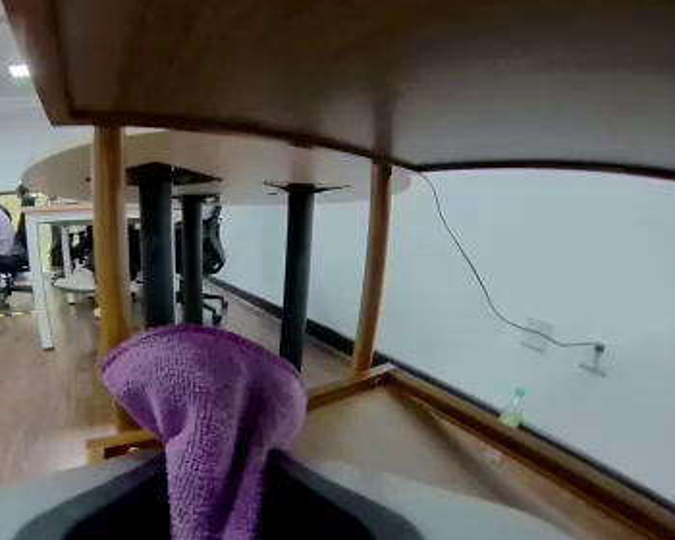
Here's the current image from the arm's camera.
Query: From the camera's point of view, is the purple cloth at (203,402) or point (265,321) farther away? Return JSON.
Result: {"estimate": "point (265,321)"}
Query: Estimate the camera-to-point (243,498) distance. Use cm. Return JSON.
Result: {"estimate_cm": 7.0}
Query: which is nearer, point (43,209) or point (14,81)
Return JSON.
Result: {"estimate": "point (43,209)"}
